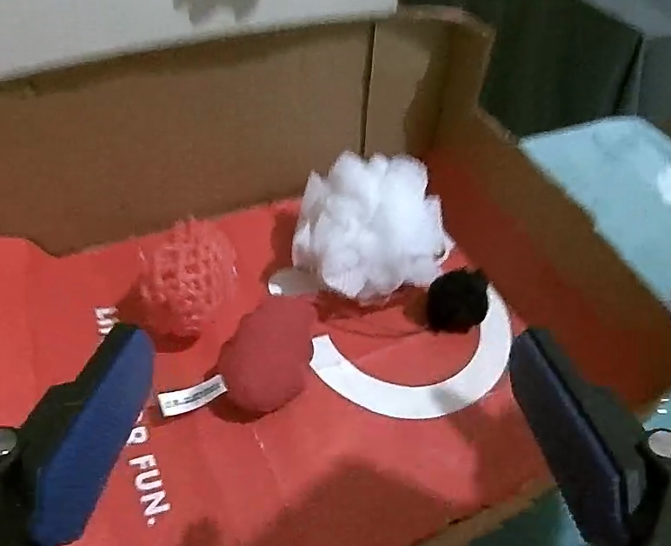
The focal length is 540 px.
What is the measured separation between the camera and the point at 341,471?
10.22 inches

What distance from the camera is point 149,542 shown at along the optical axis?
22.5cm

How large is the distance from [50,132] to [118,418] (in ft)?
0.783

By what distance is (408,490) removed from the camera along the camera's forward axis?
25.4 cm

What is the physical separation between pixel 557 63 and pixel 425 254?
2.355ft

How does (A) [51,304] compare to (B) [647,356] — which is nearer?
(B) [647,356]

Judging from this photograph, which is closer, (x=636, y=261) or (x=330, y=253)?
(x=330, y=253)

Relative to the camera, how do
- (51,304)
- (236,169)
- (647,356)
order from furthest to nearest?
(236,169) → (51,304) → (647,356)

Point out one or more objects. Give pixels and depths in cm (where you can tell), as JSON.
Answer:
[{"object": "pink mesh ball", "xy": [186, 278]}, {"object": "black ball", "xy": [455, 300], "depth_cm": 31.0}, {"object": "white pouf", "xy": [371, 235], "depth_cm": 30.4}, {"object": "box", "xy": [558, 235], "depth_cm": 31.9}]

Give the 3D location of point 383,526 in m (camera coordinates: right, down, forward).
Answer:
(0.023, 0.124, 0.240)

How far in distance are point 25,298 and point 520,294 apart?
31.2 cm

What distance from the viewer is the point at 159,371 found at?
290 mm

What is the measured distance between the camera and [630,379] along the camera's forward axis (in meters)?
0.285

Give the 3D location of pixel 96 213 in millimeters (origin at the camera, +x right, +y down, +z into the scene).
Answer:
(-157, -35, 327)

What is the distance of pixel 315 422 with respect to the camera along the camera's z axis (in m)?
0.278

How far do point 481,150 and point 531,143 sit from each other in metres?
0.153

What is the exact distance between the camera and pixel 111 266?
1.107 feet

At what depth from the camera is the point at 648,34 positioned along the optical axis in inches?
26.01
